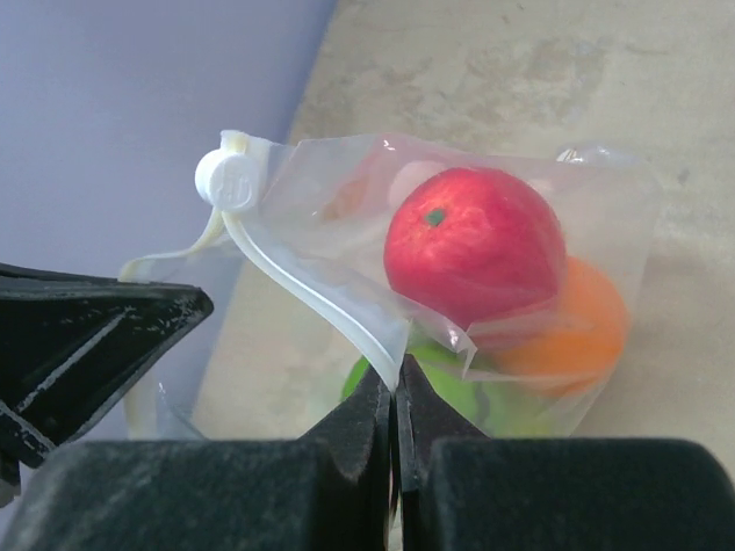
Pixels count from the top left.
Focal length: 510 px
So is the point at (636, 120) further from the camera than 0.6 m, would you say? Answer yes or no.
No.

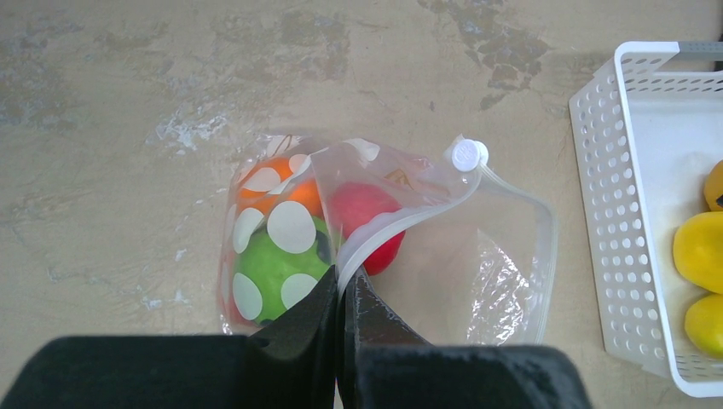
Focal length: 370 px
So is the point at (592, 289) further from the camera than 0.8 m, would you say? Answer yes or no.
No.

